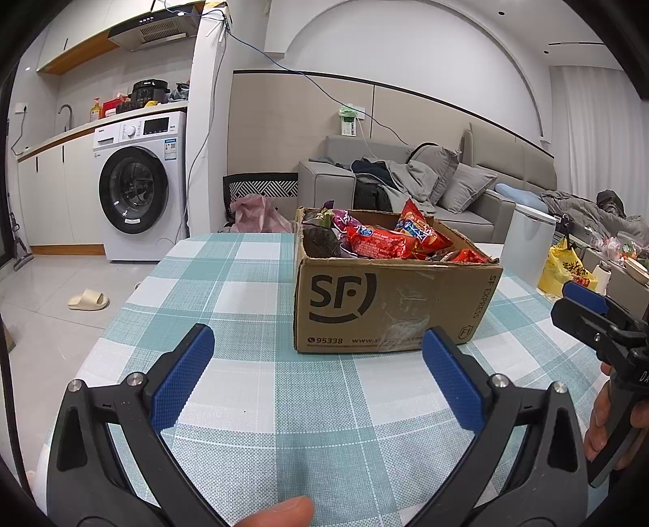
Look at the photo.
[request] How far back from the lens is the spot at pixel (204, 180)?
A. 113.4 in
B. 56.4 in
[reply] B.
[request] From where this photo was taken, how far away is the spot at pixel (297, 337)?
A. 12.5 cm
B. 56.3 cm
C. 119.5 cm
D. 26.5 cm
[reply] D.
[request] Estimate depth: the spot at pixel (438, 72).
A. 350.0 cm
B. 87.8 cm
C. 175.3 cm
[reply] C.
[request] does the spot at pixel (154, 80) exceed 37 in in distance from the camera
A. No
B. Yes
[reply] B.
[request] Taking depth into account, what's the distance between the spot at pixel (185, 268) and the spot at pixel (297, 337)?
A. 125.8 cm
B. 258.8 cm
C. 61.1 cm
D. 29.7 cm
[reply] D.
